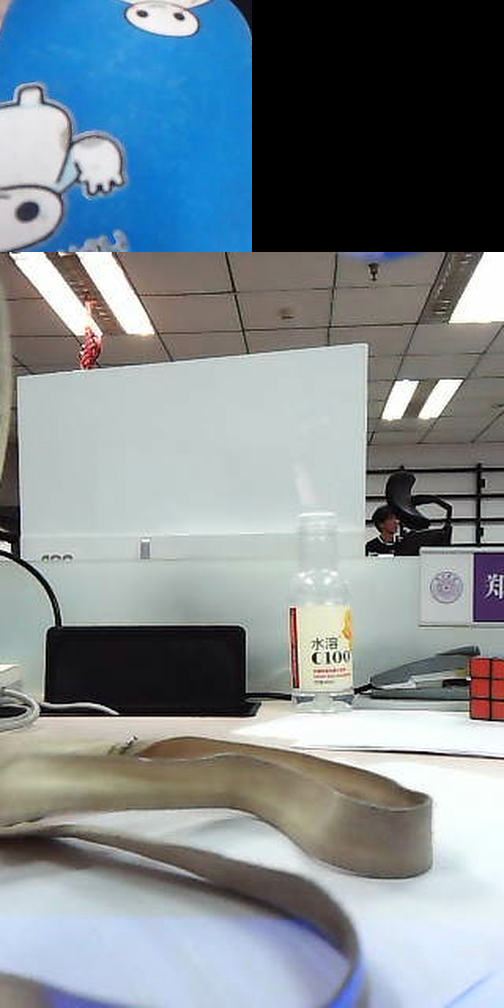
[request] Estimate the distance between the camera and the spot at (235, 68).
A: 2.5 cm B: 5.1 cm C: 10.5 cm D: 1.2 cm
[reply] C
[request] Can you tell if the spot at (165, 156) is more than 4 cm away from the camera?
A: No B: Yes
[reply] B
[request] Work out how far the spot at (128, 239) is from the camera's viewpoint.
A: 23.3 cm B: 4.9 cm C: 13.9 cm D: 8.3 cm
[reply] D
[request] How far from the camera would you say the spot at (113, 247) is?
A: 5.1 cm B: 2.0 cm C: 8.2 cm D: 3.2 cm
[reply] C
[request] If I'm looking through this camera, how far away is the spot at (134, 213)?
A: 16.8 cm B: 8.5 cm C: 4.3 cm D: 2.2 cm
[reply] B
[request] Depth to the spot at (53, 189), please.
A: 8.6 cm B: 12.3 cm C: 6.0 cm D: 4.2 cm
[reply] A
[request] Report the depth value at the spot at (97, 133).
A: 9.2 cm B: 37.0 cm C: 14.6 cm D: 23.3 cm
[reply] A
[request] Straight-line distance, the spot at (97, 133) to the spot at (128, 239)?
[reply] 1.8 cm
